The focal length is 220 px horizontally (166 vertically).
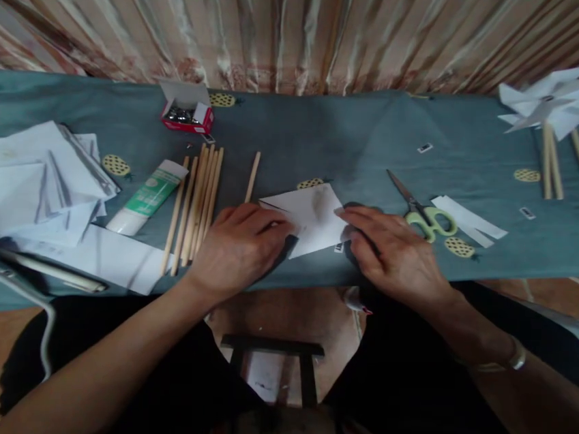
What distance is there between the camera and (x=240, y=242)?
177 millimetres

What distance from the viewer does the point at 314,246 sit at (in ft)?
0.868

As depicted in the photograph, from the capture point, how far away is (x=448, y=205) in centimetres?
30.9

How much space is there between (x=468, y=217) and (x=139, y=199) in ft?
1.333

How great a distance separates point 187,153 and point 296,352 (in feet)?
2.453

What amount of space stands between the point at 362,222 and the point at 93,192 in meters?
0.297

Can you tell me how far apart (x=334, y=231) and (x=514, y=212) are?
0.848 ft

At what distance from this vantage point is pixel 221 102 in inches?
11.42

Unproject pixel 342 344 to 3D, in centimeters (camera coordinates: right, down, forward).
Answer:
(15.5, 50.7, 66.0)

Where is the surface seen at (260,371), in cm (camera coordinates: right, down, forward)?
(-8.6, 59.3, 61.5)

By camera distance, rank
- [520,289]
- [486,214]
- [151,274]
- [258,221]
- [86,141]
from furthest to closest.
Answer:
[520,289] → [486,214] → [86,141] → [151,274] → [258,221]

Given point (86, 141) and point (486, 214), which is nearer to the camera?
point (86, 141)

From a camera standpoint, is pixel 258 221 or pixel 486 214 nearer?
pixel 258 221

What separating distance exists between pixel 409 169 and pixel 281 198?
18.8 cm

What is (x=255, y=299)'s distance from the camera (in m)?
0.650

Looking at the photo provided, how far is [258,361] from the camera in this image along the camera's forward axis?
0.621 m

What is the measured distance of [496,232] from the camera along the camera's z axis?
309 millimetres

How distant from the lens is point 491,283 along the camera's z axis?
0.829 m

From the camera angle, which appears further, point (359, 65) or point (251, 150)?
point (359, 65)

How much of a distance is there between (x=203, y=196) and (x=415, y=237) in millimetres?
238

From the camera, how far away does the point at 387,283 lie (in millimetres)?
214

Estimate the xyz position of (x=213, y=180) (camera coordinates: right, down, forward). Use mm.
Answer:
(-95, -60, 265)

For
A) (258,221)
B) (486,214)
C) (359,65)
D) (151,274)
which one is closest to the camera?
(258,221)
